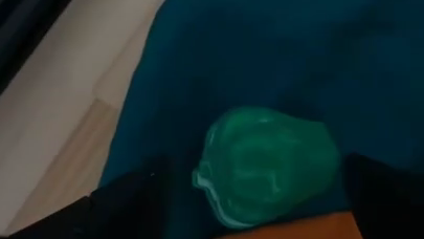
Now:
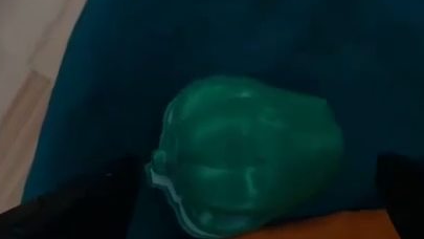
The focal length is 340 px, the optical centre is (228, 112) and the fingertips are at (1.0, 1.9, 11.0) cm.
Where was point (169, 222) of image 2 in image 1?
[206, 215]
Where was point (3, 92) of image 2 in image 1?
[72, 114]
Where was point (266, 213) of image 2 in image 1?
[281, 207]
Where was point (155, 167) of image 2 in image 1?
[201, 172]
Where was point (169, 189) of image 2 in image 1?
[209, 189]
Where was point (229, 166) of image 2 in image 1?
[259, 173]
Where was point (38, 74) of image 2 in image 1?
[100, 101]
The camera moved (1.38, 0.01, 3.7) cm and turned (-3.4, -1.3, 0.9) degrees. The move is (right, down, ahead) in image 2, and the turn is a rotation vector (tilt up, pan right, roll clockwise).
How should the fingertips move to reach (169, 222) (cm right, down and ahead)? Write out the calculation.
In image 1: (206, 215)
Lens distortion: small
Corrected for the turn = (206, 215) rotated by (3.4, 1.3, -0.9) degrees = (215, 193)
Disparity in x = 215 - 169 = 46 px
Pixels from centre = 215 - 228 = -13 px
Depth = (focal length * move right - pixels from centre * move ahead) / disparity = (340 * 1.38 - (-13) * 3.7) / 46 = (469.2 - (-48.1)) / 46 = 517.3 / 46 = 11.2 cm
Right of the camera = (x - centre x) * depth / focal length = (169 - 228) * 11.2 / 340 = -1.9 cm
Down from the camera = (y - centre y) * depth / focal length = (222 - 112) * 11.2 / 340 = 3.6 cm
Offset = (right, down, depth) - fingertips = (-1.9, 3.6, 11.2) - (1.0, 1.9, 11.0) = (-2.9, 1.7, 0.2) cm
Would the fingertips close on that exact spot? maybe
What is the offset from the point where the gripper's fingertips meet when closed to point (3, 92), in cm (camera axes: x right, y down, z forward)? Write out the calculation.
In image 1: (72, 114)
Lens distortion: small
Corrected for the turn = (72, 114) rotated by (3.4, 1.3, -0.9) degrees = (81, 96)
Disparity in x = 81 - 3 = 78 px
Pixels from centre = 81 - 228 = -147 px
Depth = (focal length * move right - pixels from centre * move ahead) / disparity = (340 * 1.38 - (-147) * 3.7) / 78 = (469.2 - (-543.9)) / 78 = 1013.1 / 78 = 13.0 cm
Right of the camera = (x - centre x) * depth / focal length = (3 - 228) * 13.0 / 340 = -8.6 cm
Down from the camera = (y - centre y) * depth / focal length = (92 - 112) * 13.0 / 340 = -0.8 cm
Offset = (right, down, depth) - fingertips = (-8.6, -0.8, 13.0) - (1.0, 1.9, 11.0) = (-9.6, -2.7, 2.0) cm
Would the fingertips close on that exact spot? no
